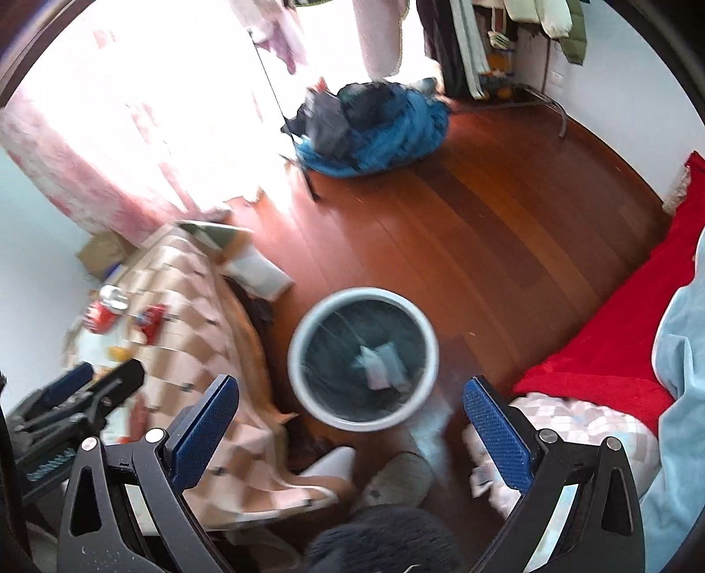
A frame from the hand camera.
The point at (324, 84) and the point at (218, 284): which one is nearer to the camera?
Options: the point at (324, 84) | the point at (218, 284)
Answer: the point at (218, 284)
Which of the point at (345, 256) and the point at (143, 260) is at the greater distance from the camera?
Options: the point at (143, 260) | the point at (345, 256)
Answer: the point at (345, 256)
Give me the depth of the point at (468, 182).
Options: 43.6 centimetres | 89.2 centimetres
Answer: 89.2 centimetres
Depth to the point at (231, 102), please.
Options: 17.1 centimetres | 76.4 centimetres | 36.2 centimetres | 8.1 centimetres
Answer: 76.4 centimetres
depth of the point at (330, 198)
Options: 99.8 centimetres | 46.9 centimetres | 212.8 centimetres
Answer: 99.8 centimetres
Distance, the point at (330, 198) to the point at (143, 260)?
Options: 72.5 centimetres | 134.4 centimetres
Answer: 72.5 centimetres
